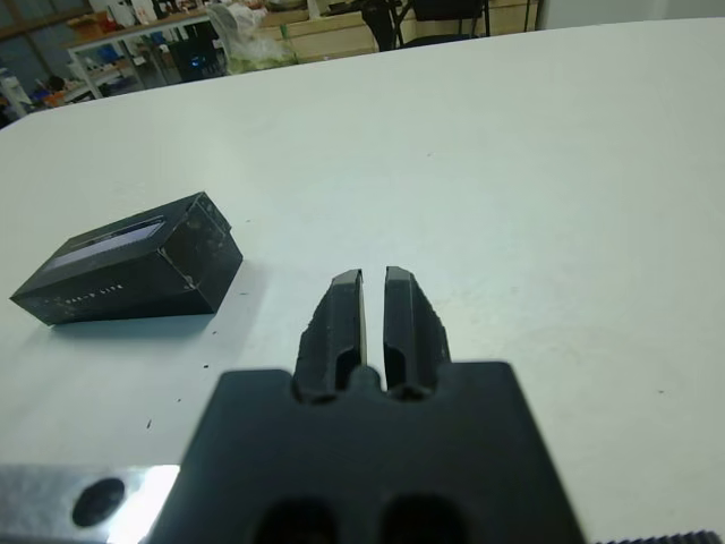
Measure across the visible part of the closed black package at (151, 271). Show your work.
Physical span ≈ 12.3 cm
Edge pixels: (30, 313), (234, 243)
Span in the image = √((234 - 30)² + (313 - 243)²) = 216 px
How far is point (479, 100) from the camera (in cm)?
35.4
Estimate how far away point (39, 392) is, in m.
0.163
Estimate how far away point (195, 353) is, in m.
0.168
